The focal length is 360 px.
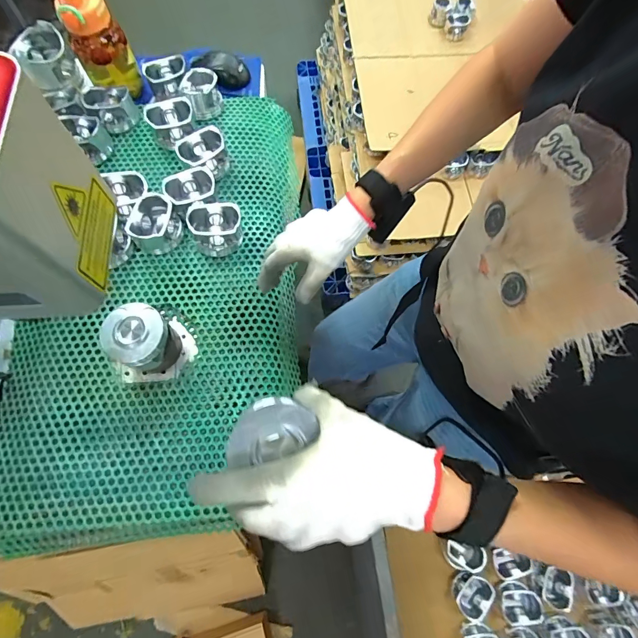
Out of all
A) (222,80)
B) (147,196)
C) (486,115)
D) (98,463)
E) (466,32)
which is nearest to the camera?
(486,115)

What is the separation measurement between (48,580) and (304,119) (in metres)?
1.623

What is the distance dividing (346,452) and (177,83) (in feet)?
2.352

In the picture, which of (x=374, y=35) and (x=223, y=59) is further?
(x=374, y=35)

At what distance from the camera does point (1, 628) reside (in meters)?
0.914

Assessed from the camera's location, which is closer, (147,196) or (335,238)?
(335,238)

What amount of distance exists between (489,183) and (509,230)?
36 millimetres

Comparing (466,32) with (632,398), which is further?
(466,32)

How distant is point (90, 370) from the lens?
483 millimetres

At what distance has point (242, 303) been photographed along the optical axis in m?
0.526

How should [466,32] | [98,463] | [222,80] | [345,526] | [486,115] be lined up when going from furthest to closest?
[466,32]
[222,80]
[98,463]
[486,115]
[345,526]

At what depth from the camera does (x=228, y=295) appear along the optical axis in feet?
1.736

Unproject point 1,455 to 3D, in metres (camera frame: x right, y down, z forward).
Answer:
(-0.403, 0.173, 0.450)

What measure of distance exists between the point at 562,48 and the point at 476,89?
16.7 cm

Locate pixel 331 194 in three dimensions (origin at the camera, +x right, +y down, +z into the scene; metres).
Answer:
(0.045, -0.451, 1.340)

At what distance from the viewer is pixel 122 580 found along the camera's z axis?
84.5 cm

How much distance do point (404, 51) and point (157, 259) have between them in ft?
3.847

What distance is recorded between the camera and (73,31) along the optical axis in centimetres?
57.3

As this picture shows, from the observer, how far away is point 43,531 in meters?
0.423

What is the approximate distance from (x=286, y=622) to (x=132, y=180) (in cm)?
117.8

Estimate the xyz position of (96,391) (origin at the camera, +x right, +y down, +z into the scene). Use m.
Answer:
(-0.296, 0.097, 0.475)

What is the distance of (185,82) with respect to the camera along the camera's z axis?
25.04 inches

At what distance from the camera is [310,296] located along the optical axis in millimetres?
456
